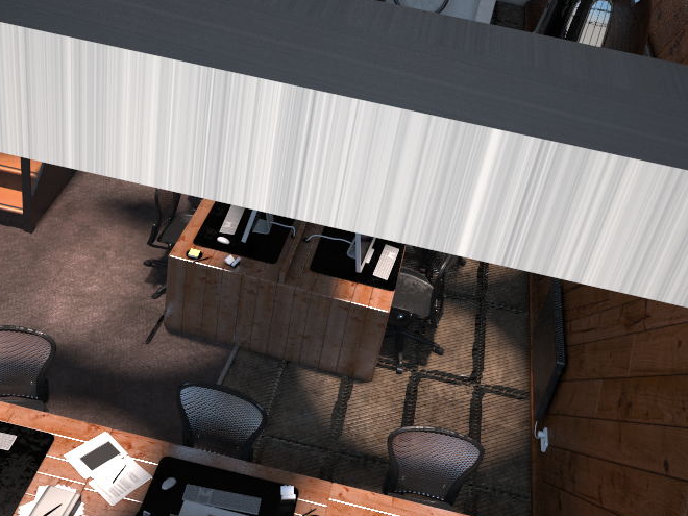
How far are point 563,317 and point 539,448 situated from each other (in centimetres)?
101

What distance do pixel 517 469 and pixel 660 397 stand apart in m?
2.47

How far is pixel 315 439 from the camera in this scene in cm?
686

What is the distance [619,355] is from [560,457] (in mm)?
1203

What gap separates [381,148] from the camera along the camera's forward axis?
35cm

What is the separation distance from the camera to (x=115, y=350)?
7.21 m

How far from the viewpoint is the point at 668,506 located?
4.25 meters

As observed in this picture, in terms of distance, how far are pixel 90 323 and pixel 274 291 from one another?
1563 millimetres

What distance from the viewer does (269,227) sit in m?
7.44

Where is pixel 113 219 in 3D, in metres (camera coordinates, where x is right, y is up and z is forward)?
(-2.14, 0.36, 8.52)

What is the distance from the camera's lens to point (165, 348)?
7.32 meters

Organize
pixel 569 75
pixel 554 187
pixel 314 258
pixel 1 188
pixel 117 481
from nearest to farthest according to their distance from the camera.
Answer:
pixel 554 187 → pixel 569 75 → pixel 117 481 → pixel 314 258 → pixel 1 188

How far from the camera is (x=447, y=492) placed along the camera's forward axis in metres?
5.94

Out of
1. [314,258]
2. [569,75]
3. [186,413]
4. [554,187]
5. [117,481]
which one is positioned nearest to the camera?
[554,187]

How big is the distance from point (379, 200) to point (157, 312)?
24.5ft

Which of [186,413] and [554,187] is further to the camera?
[186,413]

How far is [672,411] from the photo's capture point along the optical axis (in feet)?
14.6

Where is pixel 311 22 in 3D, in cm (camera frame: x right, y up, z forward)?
(-1, 10, 39)

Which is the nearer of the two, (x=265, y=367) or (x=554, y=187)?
(x=554, y=187)

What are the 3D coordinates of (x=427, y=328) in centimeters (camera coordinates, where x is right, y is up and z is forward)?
(72, -61, 804)

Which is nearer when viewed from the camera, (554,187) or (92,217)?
(554,187)

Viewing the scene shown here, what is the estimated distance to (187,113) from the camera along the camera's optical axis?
1.18ft

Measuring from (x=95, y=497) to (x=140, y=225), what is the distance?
366 cm
